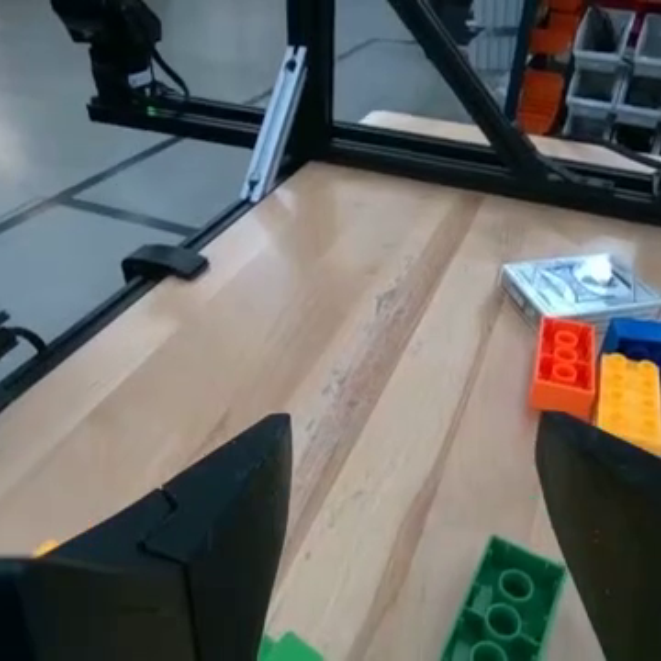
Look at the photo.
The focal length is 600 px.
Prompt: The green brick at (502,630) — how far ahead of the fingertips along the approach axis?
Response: 7.2 cm

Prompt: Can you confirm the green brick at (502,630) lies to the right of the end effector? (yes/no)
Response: Yes

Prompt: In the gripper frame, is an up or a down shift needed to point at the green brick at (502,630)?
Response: Down

